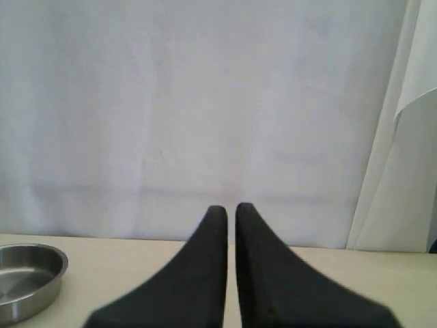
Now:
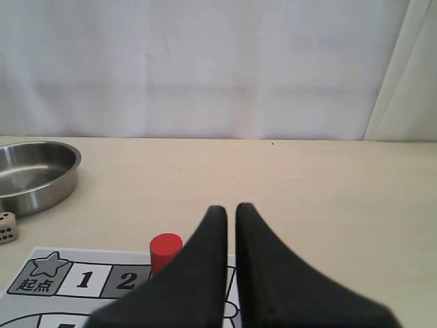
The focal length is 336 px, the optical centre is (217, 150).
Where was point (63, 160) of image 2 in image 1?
[49, 264]
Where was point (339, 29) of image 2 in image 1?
[316, 147]
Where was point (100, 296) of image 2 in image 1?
out of view
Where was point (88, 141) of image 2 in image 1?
[76, 240]
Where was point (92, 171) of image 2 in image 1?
[77, 275]
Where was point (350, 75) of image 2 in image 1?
[329, 187]
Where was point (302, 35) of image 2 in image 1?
[284, 150]
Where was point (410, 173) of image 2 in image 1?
[392, 288]
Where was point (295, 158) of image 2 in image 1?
hidden
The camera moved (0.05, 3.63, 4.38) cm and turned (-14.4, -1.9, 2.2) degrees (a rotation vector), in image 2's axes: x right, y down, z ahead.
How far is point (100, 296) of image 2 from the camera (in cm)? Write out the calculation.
Match in image 1: out of view, so can't triangulate
Depth by eye ≈ 35.7 cm
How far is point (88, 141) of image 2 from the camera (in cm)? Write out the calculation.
Match in image 1: (76, 240)
Lens distortion: small
Without the rotation = (76, 240) rotated by (14.4, 1.9, -2.2) degrees = (95, 158)
Parallax in y = 158 - 141 = 17 px
Pixels from centre = 158 - 150 = 8 px
Depth = (focal length * move down - pixels from centre * move ahead) / parallax = (336 * 3.63 - 8 * 4.38) / 17 = (1219.68 - 35.04) / 17 = 1184.64 / 17 = 69.7 cm
